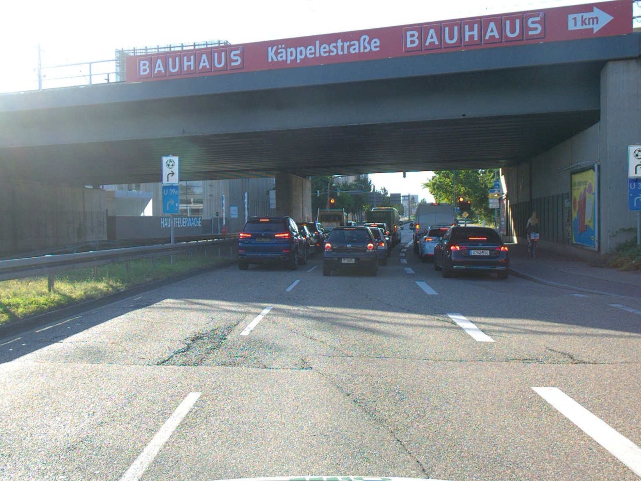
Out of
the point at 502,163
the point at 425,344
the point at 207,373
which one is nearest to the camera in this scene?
the point at 207,373

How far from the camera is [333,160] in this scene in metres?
39.8

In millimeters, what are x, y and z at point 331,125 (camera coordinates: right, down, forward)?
(425, -4188, 24762)

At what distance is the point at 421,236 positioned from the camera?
2838 centimetres

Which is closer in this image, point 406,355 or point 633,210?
point 406,355

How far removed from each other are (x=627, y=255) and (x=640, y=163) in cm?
272

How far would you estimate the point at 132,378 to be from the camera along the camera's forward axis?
6380mm

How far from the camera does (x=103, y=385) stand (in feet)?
20.0

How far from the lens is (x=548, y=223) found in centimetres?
3061

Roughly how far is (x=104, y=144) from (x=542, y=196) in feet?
69.2

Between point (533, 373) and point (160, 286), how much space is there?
1038cm

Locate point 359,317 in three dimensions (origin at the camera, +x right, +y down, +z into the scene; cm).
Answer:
(64, 119, 1046)

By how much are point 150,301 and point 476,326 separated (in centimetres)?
629

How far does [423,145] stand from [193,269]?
16815mm

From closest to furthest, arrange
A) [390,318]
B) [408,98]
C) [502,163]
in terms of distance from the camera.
[390,318] < [408,98] < [502,163]

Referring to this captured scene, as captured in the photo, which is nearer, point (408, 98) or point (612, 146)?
point (612, 146)

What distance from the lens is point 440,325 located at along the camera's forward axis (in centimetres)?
984

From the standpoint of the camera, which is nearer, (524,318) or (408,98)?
(524,318)

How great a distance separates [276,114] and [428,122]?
6.00 m

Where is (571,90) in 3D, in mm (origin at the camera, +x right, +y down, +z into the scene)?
(8621, -4912, 22425)

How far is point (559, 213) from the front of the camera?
28.2 metres

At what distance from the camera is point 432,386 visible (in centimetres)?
629

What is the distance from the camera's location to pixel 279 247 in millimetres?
21053
